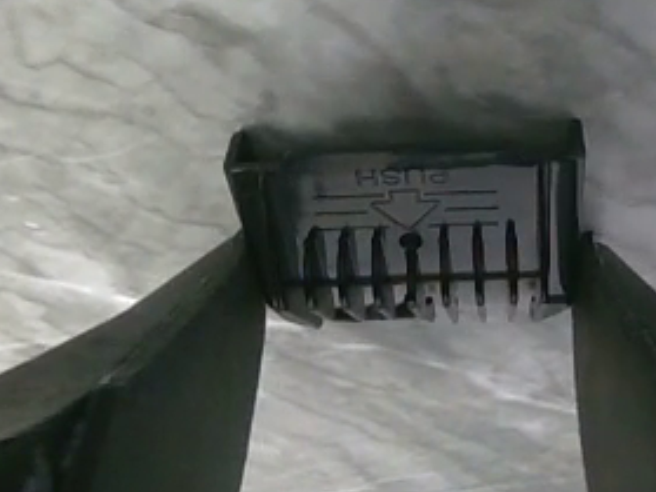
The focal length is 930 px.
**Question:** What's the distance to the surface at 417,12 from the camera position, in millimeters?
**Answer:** Approx. 116 mm

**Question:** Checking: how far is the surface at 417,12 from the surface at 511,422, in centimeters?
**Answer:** Approx. 9.9 cm

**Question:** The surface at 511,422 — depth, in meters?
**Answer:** Approx. 0.186 m

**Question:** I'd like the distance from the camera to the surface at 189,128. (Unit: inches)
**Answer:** Approx. 5.3 in

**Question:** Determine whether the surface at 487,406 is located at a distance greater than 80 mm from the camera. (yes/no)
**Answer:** Yes

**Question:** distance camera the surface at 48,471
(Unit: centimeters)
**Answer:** Approx. 7.6 cm

